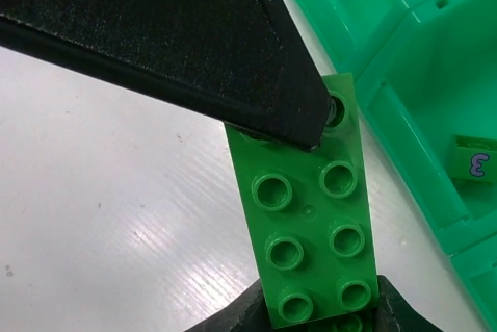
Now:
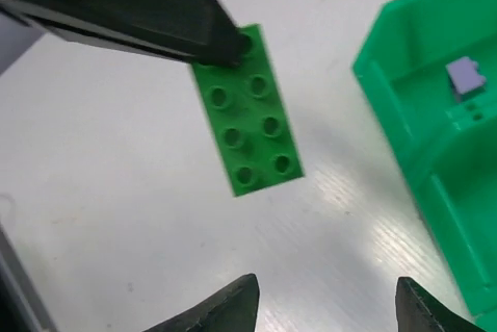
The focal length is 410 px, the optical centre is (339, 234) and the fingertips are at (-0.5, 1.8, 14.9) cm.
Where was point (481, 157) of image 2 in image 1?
[442, 59]
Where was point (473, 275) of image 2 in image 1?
[445, 206]
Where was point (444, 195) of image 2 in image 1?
[402, 111]
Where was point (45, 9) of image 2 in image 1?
out of view
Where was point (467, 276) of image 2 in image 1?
[437, 208]
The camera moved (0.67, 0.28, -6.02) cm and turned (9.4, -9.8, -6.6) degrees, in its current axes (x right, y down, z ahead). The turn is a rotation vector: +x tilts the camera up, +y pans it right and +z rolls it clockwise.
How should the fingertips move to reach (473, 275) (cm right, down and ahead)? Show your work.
Match in image 1: (445, 206)
Lens distortion: small
Without the rotation = (445, 206) rotated by (-9.4, 9.8, 6.6) degrees = (524, 291)
Shift in x = 524 - 473 = 51 px
Pixels from centre = 524 - 339 = 185 px
Depth = (focal length × move right - pixels from centre × move ahead) / shift = (410 × 0.67 - 185 × (-6.02)) / 51 = (274.7 - (-1113.7)) / 51 = 1388.4 / 51 = 27.2 cm
Right of the camera = (x - centre x) × depth / focal length = (473 - 339) × 27.2 / 410 = 8.9 cm
Down from the camera = (y - centre y) × depth / focal length = (275 - 234) × 27.2 / 410 = 2.7 cm
From the fingertips = (right, down, depth) - fingertips = (8.9, 2.7, 27.2) - (-0.5, 1.8, 14.9) = (9.4, 0.9, 12.3) cm
If I closed now, would that point be between the fingertips? no
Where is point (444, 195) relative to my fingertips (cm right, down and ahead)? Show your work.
Match in image 1: (402, 111)
Lens distortion: small
Without the rotation = (402, 111) rotated by (-9.4, 9.8, 6.6) degrees = (483, 190)
Shift in x = 483 - 444 = 39 px
Pixels from centre = 483 - 339 = 144 px
Depth = (focal length × move right - pixels from centre × move ahead) / shift = (410 × 0.67 - 144 × (-6.02)) / 39 = (274.7 - (-866.88)) / 39 = 1141.58 / 39 = 29.3 cm
Right of the camera = (x - centre x) × depth / focal length = (444 - 339) × 29.3 / 410 = 7.5 cm
Down from the camera = (y - centre y) × depth / focal length = (195 - 234) × 29.3 / 410 = -2.8 cm
From the fingertips = (right, down, depth) - fingertips = (7.5, -2.8, 29.3) - (-0.5, 1.8, 14.9) = (8.0, -4.6, 14.4) cm
If I closed now, would that point be between the fingertips? no
